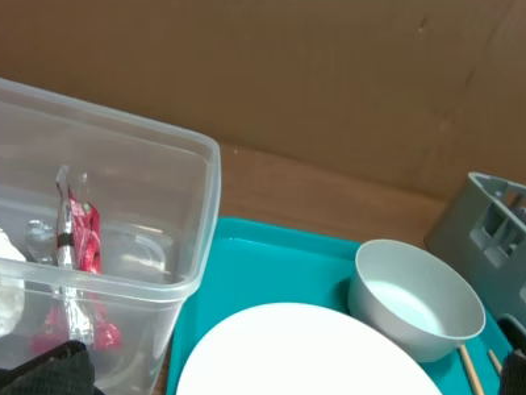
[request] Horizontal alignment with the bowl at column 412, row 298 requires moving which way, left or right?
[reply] right
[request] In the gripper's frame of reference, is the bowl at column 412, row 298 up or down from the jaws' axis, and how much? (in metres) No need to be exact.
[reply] 0.18 down
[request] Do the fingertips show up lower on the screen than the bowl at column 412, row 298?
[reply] yes
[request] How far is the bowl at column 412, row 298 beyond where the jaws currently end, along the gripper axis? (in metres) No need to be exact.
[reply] 0.26
